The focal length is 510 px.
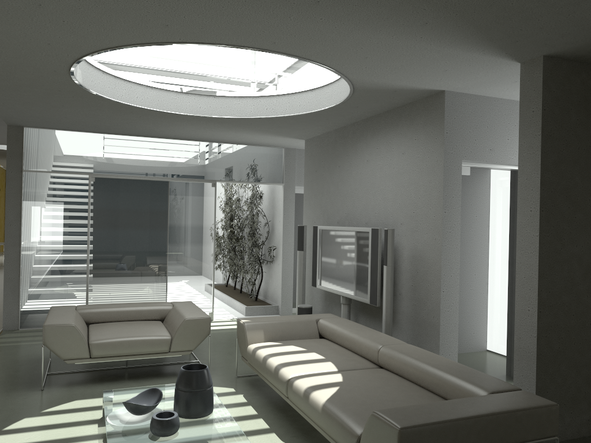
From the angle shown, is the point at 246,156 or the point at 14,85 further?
the point at 246,156

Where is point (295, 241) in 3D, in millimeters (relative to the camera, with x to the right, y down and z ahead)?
(-5, 330, 8478)

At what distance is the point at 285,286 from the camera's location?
8.22 metres

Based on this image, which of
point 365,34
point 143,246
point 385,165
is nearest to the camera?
point 365,34

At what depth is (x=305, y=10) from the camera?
2874mm

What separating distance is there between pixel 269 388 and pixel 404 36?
3160mm

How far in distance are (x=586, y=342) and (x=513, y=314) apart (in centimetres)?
132

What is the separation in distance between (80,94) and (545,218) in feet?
13.9

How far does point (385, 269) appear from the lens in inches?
185

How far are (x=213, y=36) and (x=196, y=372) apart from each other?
7.24 ft

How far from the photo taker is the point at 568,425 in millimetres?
3653

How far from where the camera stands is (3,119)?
635cm

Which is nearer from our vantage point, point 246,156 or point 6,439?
point 6,439

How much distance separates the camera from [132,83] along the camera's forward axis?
17.5 feet

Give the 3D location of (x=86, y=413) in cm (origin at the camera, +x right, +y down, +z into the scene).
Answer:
(-161, 148, 395)

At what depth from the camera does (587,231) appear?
12.2 ft

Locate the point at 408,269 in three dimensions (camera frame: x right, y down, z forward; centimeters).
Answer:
(110, 46, 495)

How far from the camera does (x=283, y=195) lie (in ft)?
26.9

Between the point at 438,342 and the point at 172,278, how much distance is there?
429cm

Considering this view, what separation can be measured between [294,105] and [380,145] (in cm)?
104

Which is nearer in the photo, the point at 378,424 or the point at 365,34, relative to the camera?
the point at 378,424

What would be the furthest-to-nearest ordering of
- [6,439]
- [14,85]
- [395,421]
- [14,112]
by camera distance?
[14,112] → [14,85] → [6,439] → [395,421]

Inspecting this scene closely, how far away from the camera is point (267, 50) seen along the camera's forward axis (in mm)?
3548
